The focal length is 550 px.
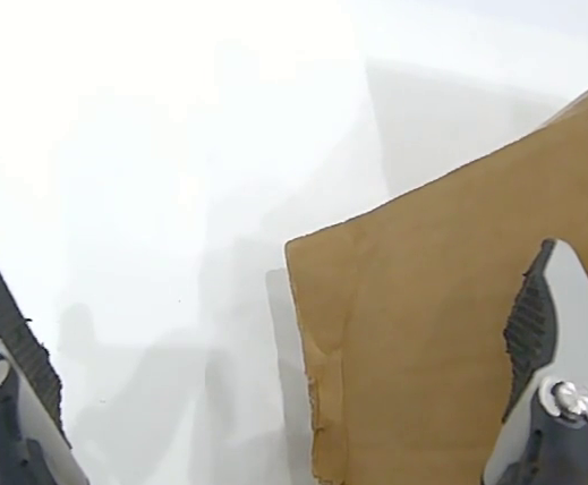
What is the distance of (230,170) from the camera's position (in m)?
0.256

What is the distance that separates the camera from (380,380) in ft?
0.574

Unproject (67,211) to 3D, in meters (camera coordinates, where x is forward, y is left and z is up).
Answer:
(0.221, 0.094, 0.013)

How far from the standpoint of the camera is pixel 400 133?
30.3 cm

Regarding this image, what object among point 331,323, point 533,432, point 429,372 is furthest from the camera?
point 331,323

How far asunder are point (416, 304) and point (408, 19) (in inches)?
9.30

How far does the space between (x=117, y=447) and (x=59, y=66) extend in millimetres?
168

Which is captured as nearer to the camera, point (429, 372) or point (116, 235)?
point (429, 372)

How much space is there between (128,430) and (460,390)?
0.123 metres

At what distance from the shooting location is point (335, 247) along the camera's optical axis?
0.204m

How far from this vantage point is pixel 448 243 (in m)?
0.160

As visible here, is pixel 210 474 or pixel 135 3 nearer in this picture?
pixel 210 474

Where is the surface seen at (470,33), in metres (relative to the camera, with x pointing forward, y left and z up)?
(0.356, -0.117, 0.138)

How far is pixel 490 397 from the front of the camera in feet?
0.454

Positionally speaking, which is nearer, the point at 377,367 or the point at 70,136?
the point at 377,367

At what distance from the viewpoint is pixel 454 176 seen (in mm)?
160

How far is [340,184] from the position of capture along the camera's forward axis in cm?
27.6

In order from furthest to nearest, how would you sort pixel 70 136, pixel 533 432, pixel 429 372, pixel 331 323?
1. pixel 70 136
2. pixel 331 323
3. pixel 429 372
4. pixel 533 432

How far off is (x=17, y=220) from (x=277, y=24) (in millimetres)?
174

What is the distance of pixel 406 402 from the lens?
0.537 ft

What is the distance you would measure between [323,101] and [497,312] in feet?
0.592

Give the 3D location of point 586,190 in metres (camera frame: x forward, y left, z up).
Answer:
(0.126, -0.067, 0.012)

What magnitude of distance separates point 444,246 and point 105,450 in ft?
0.460
